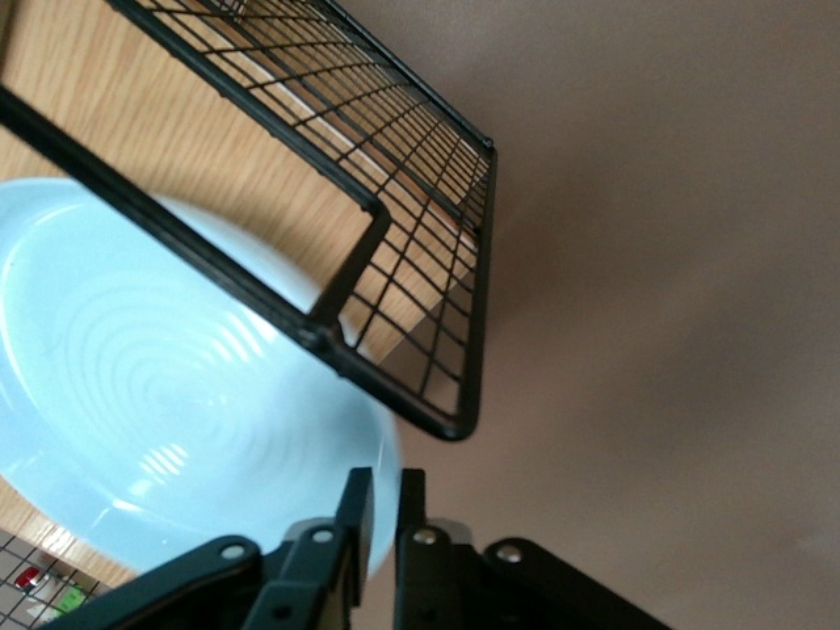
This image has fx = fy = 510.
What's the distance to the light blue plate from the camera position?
It's about 17.9 cm away.
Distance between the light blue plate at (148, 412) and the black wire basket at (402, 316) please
Best guess: 9.7 cm.
